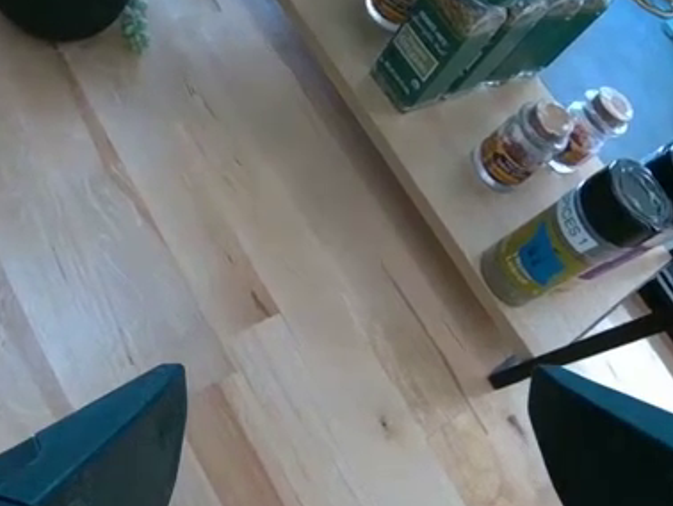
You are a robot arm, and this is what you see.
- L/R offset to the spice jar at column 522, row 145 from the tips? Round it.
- Right: 13 cm
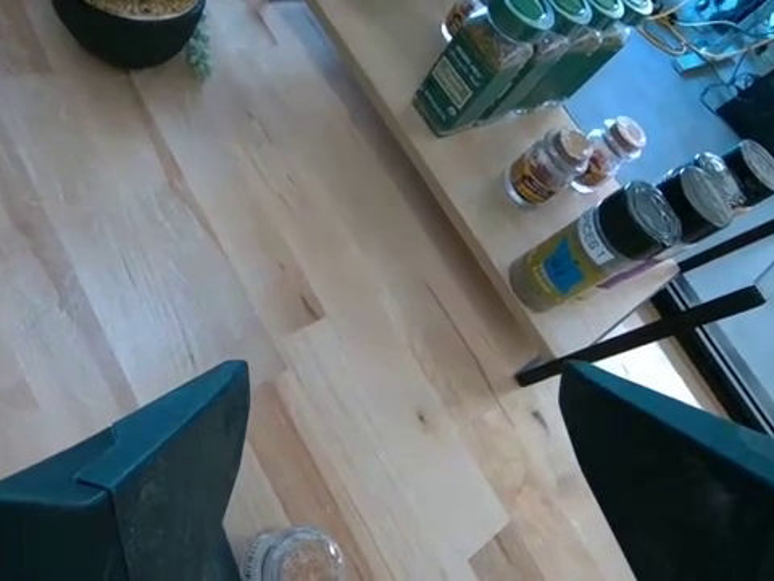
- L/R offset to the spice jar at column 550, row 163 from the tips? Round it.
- Right: 13 cm
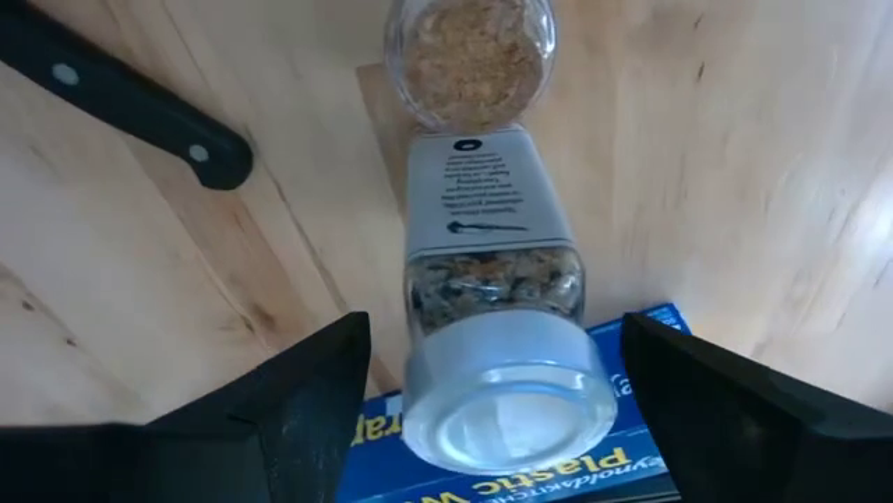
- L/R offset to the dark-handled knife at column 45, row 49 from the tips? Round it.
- Left: 13 cm
